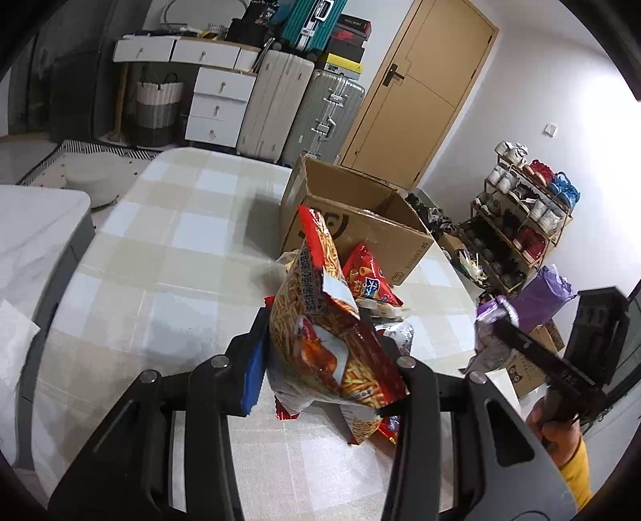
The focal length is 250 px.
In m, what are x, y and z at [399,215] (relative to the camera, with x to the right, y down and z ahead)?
(0.180, -0.078, 0.499)

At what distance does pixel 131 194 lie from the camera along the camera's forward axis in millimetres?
348

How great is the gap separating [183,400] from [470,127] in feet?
11.21

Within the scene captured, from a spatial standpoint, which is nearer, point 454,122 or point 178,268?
point 178,268

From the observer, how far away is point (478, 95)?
216.7 cm

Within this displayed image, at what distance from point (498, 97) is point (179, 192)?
3353 mm

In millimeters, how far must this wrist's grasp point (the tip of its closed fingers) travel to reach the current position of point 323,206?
218

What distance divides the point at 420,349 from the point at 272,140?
183.3 centimetres

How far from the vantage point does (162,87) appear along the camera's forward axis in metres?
1.25

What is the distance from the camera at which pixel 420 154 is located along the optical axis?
9.100 ft

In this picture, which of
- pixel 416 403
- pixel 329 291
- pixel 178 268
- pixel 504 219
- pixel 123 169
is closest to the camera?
pixel 416 403

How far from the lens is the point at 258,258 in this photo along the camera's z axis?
372 millimetres

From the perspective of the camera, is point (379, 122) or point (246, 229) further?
point (379, 122)

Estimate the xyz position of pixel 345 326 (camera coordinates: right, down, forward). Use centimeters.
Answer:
(1.1, 2.7, 8.6)

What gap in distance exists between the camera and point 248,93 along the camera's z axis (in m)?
1.47

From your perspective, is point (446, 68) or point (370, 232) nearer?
point (370, 232)

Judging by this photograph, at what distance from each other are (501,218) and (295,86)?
198.9 cm

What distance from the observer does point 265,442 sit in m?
0.19

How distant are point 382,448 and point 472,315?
414 millimetres

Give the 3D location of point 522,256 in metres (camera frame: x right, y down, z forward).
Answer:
(1.617, 0.031, 1.411)

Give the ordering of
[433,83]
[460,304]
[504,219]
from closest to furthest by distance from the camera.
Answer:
1. [460,304]
2. [504,219]
3. [433,83]

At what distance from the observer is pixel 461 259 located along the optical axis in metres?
1.21

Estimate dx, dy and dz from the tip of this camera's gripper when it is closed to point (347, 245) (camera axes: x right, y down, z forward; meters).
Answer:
(0.049, -0.044, 0.236)

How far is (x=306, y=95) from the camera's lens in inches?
61.79

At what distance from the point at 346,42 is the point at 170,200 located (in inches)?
76.21

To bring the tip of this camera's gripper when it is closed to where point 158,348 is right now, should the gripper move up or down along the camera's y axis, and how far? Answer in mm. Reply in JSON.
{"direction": "down", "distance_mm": 68}

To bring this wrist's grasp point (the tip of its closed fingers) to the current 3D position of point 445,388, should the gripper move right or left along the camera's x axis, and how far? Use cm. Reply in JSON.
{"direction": "right", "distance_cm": 4.5}
